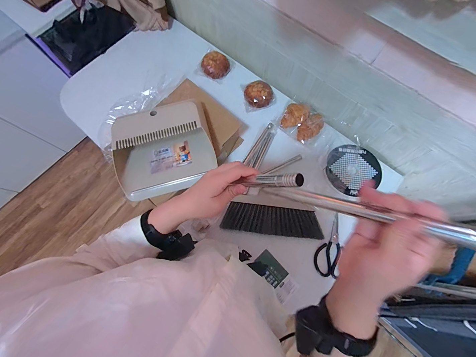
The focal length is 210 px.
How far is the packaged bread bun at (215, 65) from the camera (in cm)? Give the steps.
Endpoints: (201, 59), (228, 75)
Real size ≈ 12.2 cm
Size in pixels = √((228 - 201)² + (75 - 59)²) = 31 px
Distance = focal length · real size / size in pixels = 210 · 12.2 / 31 = 82.6 cm
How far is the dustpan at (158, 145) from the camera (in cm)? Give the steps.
Endpoints: (113, 163), (210, 137)
Real size ≈ 28.4 cm
Size in pixels = √((210 - 113)² + (163 - 137)²) = 100 px
Distance = focal length · real size / size in pixels = 210 · 28.4 / 100 = 59.6 cm
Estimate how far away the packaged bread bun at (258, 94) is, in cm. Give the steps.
Endpoints: (244, 99), (273, 91)
Real size ≈ 11.0 cm
Size in pixels = √((273 - 244)² + (99 - 91)²) = 30 px
Distance = focal length · real size / size in pixels = 210 · 11.0 / 30 = 77.0 cm
